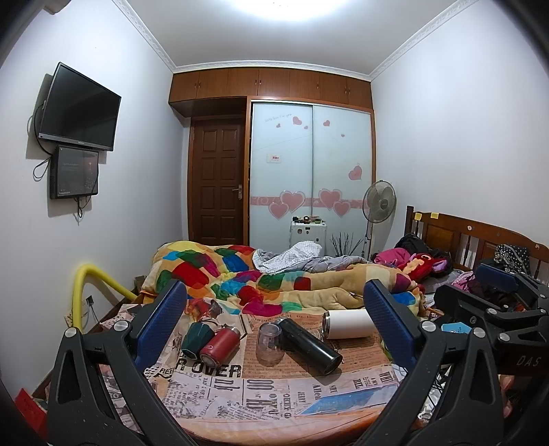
the camera and the black flask at (308, 345) less than 30 centimetres apart?
no
Answer this for the image: the dark green cup at (195, 337) closer to the camera than the colourful blanket at (240, 274)?
yes
Which one is more in the foreground, the red flask at (219, 345) or the newspaper-print table at (274, 391)?
the newspaper-print table
At what distance from the camera does the white tumbler at (348, 324) appear? Write numbers in words.
forty-eight centimetres
From this vantage point, how far off is the spot at (122, 246)? Write numbers in words.
one hundred forty-five centimetres
